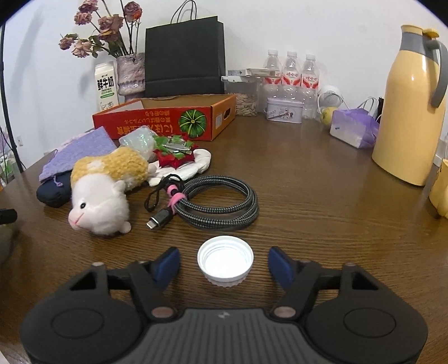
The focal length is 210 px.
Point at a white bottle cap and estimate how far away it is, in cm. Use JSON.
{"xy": [225, 260], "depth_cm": 14.8}
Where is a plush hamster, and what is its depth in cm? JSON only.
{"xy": [103, 190], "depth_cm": 17.0}
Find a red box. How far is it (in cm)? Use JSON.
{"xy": [168, 118], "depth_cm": 38.2}
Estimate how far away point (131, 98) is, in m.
0.610
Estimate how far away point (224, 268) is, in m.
0.143
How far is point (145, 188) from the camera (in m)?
0.256
